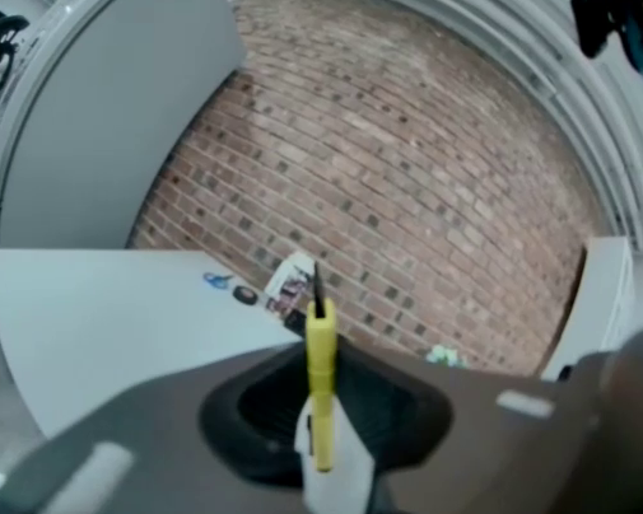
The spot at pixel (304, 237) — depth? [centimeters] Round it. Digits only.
61
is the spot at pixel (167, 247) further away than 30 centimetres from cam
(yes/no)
Yes.
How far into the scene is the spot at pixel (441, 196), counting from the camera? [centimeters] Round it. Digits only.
60
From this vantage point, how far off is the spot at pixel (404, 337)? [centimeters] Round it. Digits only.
63
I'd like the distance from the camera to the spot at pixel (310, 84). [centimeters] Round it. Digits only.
57
